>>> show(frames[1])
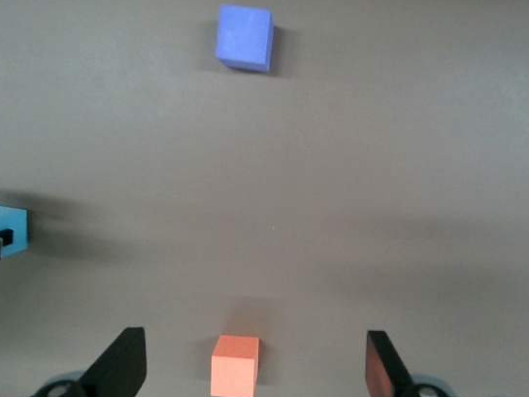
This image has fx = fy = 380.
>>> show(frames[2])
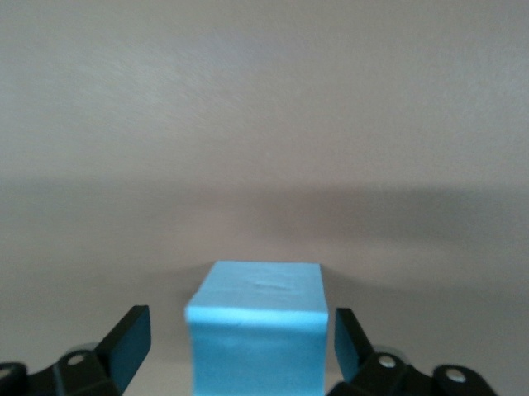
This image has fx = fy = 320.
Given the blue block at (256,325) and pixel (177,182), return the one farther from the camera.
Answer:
pixel (177,182)
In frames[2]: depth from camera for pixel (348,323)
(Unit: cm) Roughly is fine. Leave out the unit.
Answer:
13
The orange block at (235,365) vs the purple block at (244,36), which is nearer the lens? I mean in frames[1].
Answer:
purple block
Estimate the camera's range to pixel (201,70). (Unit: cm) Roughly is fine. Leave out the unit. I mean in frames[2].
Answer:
18
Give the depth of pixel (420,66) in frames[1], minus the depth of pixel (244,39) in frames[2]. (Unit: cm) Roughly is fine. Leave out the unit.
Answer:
31
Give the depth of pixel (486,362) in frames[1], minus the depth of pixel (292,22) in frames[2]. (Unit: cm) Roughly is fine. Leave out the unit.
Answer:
39
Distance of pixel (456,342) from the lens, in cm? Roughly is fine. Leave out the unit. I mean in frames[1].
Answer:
55
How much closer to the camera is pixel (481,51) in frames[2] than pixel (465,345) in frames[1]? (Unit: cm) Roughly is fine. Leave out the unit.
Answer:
39
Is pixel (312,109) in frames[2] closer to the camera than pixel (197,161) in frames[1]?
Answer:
Yes.
